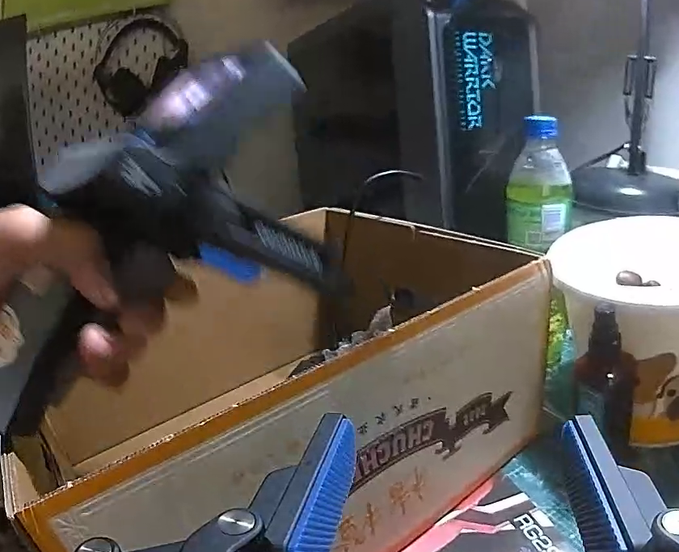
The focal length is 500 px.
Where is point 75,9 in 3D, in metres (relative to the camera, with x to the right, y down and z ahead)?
(-0.573, -0.534, 0.815)

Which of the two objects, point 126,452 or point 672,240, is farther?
point 126,452

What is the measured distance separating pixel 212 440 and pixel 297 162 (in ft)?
2.809

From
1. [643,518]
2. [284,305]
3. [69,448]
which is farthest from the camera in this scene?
[284,305]

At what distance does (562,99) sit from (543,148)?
0.272 metres

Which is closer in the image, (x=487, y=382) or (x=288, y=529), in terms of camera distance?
(x=288, y=529)

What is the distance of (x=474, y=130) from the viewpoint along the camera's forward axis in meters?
0.581

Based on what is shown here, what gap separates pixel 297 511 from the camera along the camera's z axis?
86 mm

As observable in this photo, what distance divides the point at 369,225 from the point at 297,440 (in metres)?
0.282

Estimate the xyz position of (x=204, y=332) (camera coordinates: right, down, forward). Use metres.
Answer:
(-0.131, 0.052, 0.468)

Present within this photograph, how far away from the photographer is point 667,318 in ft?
0.873

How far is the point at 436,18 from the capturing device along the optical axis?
0.532m

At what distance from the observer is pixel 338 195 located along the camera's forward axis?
862 mm

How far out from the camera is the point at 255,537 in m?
0.077

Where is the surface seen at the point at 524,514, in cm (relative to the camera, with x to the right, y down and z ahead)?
(11.9, 16.3, 29.5)

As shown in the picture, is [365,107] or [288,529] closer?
[288,529]

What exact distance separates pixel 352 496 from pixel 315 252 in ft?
0.429

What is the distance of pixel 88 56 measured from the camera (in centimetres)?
87.6

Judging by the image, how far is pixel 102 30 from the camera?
0.866 meters

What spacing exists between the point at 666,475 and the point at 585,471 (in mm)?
298

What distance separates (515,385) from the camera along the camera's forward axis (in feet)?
1.069

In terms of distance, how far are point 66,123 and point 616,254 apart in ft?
3.345

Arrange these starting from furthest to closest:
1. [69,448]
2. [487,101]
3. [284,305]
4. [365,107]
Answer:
[365,107], [487,101], [284,305], [69,448]
